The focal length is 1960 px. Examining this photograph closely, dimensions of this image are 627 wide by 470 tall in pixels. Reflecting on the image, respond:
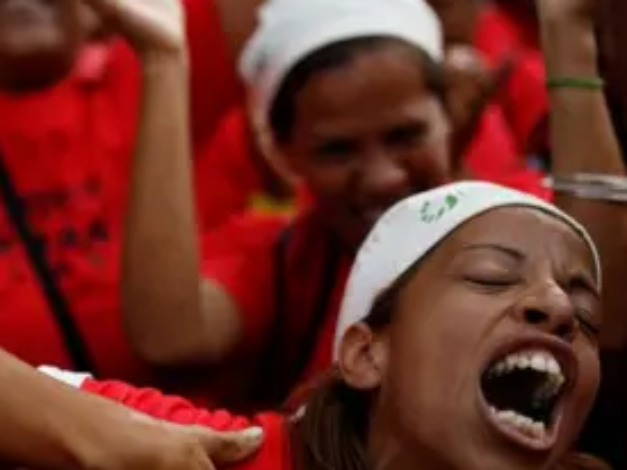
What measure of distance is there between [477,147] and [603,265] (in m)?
1.36

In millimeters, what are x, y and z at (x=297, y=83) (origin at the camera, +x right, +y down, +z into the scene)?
(-28, -269, 3474)

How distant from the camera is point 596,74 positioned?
10.5 ft

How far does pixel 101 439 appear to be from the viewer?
2.43 metres

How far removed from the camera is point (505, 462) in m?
2.48

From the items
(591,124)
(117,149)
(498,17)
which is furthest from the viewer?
(498,17)

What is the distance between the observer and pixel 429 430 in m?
2.54

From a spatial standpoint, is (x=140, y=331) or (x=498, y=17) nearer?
(x=140, y=331)

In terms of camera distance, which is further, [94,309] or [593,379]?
[94,309]

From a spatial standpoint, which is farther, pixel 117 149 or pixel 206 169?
pixel 206 169

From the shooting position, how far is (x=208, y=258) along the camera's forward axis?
351 centimetres

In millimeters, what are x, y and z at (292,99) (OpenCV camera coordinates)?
(-36, -242, 3485)

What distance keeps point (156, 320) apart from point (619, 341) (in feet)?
2.47

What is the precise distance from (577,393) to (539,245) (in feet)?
0.70

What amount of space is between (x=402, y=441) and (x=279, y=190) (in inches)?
89.9

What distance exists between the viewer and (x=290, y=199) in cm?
487

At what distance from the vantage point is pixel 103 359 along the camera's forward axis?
11.5 ft

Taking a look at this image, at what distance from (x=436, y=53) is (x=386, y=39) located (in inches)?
6.4

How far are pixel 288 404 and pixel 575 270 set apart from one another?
0.55 metres

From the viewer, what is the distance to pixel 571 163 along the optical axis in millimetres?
3151

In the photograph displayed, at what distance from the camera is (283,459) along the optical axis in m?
2.64

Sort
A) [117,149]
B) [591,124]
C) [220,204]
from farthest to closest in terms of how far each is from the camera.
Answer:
1. [220,204]
2. [117,149]
3. [591,124]

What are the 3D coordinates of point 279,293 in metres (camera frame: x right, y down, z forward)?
(-0.06, 0.10, 3.38)
